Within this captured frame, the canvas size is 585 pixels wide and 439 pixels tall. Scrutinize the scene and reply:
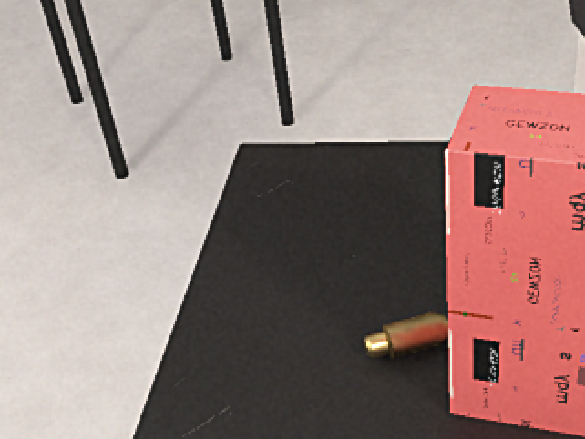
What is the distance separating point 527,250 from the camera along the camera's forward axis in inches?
16.87

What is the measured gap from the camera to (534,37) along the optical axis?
2.305m

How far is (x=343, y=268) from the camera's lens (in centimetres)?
63.1

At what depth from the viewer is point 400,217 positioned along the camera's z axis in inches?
26.41

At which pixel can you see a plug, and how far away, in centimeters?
[409, 336], 54.4 centimeters

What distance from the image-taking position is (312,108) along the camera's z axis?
2138 mm

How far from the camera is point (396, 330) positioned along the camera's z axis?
1.790 ft

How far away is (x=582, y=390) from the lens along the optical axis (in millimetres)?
468

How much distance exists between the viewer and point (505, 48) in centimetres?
227.5

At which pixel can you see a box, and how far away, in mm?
(547, 254), 426 mm
